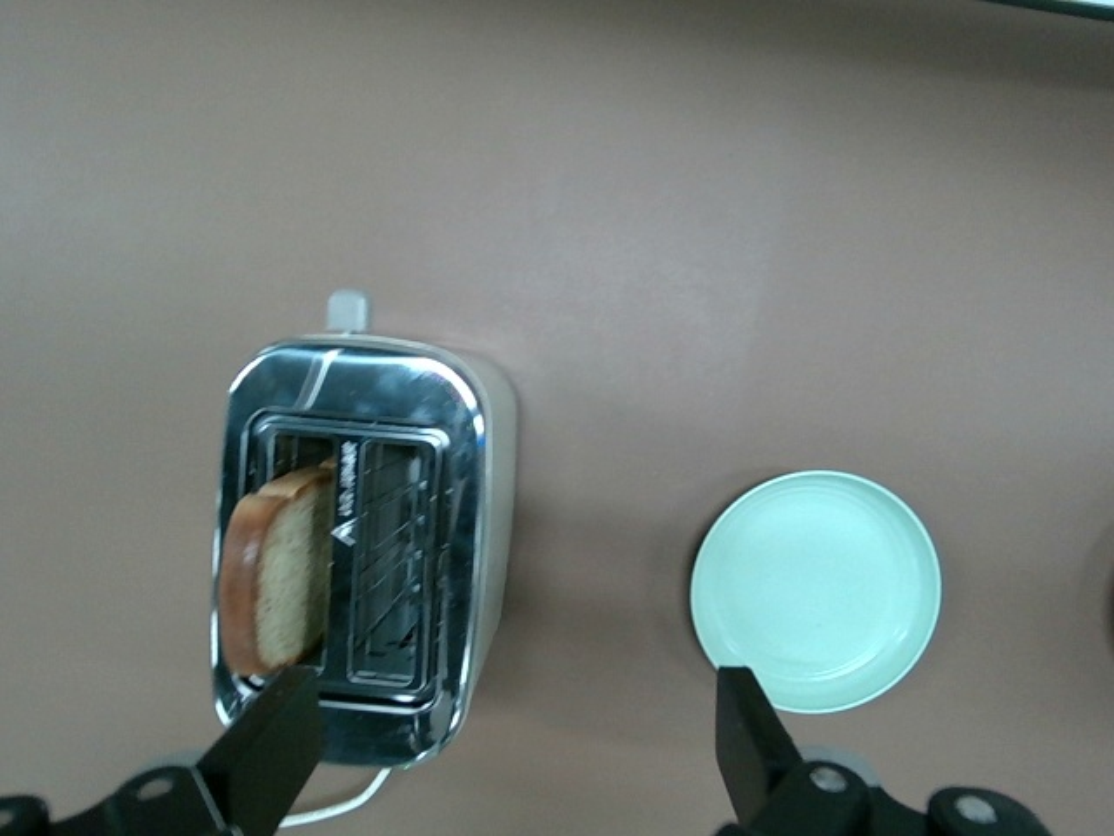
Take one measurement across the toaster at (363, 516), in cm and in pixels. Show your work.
Real size ≈ 24.7 cm
Opposite edges: (336, 761), (383, 338)
Apparent size = √((383 − 336)² + (761 − 338)²) = 426 px
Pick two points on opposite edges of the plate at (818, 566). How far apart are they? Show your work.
Real size ≈ 19.7 cm
Opposite edges: (717, 521), (919, 657)
Apparent size = √((919 − 717)² + (657 − 521)²) = 244 px
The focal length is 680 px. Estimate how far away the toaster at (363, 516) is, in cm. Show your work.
Depth = focal length × real size / apparent size = 680 × 24.7 / 426 = 39.4 cm
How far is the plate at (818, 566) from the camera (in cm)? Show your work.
Depth = focal length × real size / apparent size = 680 × 19.7 / 244 = 54.9 cm
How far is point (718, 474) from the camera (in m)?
0.552
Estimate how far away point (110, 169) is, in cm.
54.7
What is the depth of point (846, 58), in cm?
52.4
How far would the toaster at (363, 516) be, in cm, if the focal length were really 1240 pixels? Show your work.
Depth = focal length × real size / apparent size = 1240 × 24.7 / 426 = 71.9 cm
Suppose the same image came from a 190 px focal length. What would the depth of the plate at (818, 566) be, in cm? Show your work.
Depth = focal length × real size / apparent size = 190 × 19.7 / 244 = 15.3 cm
